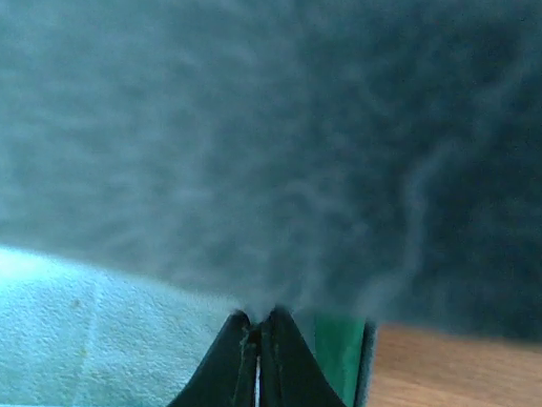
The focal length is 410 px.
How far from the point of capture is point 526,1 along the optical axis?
83mm

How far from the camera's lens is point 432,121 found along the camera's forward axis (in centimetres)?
8.7

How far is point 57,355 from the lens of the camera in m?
0.100

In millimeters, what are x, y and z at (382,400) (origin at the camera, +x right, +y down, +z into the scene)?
(27, 48, 104)

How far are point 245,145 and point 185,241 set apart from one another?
26mm

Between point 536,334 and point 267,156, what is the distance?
2.81 inches

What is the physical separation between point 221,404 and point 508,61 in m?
0.084

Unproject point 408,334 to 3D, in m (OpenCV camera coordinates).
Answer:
(0.033, 0.031, 0.101)

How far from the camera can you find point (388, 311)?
91 mm

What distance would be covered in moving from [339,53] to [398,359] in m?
0.073

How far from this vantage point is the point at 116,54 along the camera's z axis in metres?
0.090

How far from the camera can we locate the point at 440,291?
0.090m

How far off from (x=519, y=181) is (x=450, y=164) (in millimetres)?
14

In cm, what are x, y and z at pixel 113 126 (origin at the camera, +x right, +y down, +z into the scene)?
(-3.7, -1.8, 9.4)

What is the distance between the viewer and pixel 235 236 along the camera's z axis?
3.61 inches

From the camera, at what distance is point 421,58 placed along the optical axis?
8.5cm

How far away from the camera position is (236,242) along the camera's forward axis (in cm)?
9.2

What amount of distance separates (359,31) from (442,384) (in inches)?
3.31
